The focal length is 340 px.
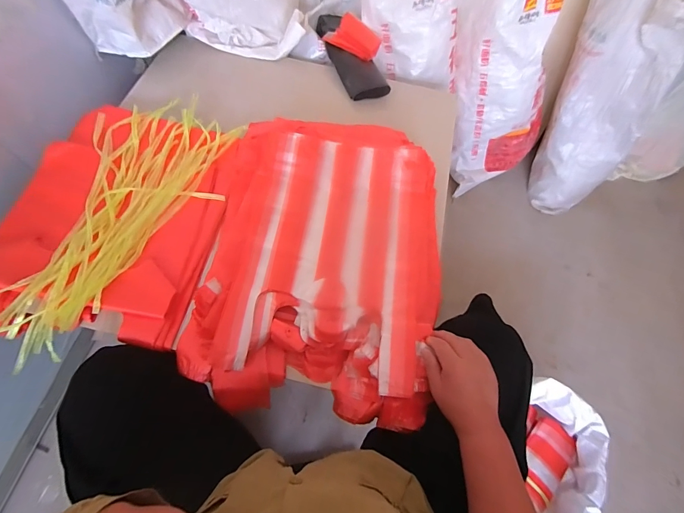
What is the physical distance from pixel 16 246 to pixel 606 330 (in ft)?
4.946

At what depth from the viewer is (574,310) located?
113.2cm

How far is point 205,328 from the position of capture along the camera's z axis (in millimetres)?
542

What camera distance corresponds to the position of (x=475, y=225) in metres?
1.290

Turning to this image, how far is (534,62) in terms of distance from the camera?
0.989m

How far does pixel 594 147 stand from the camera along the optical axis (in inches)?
43.15

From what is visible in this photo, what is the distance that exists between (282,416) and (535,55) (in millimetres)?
1230

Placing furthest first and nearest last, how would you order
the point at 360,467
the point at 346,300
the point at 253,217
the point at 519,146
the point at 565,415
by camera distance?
the point at 519,146, the point at 565,415, the point at 253,217, the point at 346,300, the point at 360,467

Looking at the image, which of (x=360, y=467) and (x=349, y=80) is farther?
(x=349, y=80)

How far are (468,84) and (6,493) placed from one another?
1650mm

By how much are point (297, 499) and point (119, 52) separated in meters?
1.020

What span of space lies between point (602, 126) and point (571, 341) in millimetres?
677

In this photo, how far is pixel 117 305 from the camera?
584 millimetres

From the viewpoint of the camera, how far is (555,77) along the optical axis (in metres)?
1.175

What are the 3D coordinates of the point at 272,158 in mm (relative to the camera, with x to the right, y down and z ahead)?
(-137, -192, 674)

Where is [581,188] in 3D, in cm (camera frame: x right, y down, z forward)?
(85.2, -24.2, 122.3)

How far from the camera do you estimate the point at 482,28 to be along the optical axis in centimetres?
97.3

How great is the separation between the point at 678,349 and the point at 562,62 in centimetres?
97.1

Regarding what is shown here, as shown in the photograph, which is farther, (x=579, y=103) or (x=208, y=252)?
(x=579, y=103)

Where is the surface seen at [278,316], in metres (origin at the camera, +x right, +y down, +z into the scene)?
(-0.107, 0.101, 0.573)

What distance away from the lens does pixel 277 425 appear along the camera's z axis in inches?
35.89

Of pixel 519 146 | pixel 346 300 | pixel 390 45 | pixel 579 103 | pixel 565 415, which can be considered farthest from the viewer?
pixel 519 146

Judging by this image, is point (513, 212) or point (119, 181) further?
point (513, 212)
